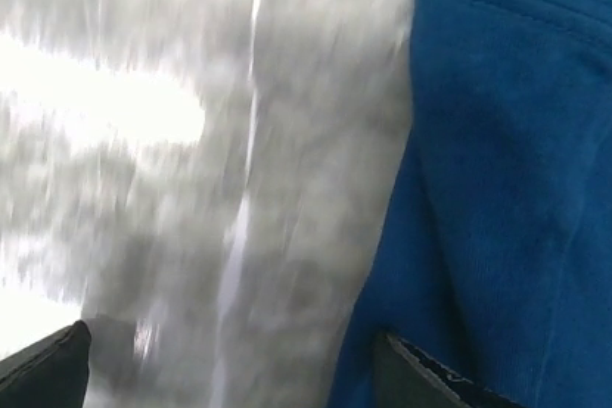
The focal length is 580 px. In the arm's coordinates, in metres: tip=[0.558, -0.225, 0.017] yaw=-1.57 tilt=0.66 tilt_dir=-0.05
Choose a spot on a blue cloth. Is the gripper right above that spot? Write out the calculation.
Blue cloth: pixel (550, 259)
Where the gripper would land: (228, 338)
Gap right in the picture: about 0.079 m
Gap up in the picture: about 0.023 m
Picture right, in the arm's axes = (cos(yaw), sin(yaw)) = (cos(-1.57), sin(-1.57)) = (0.001, -1.000)
Picture up, in the arm's axes = (-sin(yaw), cos(yaw)) = (1.000, 0.001)
Move = gap right * picture right + gap up * picture up = 0.079 * (0.001, -1.000) + 0.023 * (1.000, 0.001) = (0.023, -0.079) m
Target = tip + move = (0.558, -0.225) + (0.023, -0.079) = (0.581, -0.304) m
Length of the move = sqrt(0.023^2 + (-0.079)^2) = 0.082 m
Lined up (within 0.02 m)? 0.082 >= 0.02, so no
